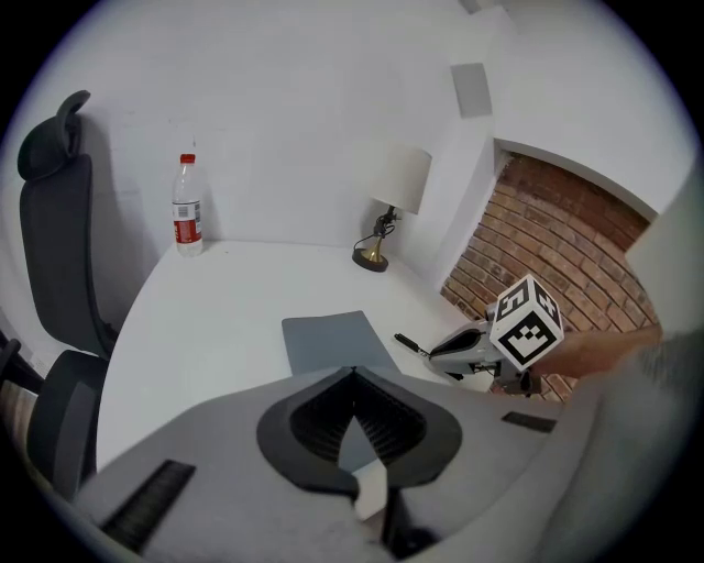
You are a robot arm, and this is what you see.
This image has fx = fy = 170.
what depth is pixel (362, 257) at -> 55.1cm.
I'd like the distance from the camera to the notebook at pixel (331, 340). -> 24.9cm.
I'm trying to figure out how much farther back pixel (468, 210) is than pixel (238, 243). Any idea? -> 19.2cm.
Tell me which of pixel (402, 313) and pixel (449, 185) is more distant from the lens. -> Pixel (449, 185).
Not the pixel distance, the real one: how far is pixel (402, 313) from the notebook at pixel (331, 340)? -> 20.6cm.
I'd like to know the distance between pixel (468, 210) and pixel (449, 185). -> 13.9cm.
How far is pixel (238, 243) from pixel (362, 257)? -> 39.1cm.
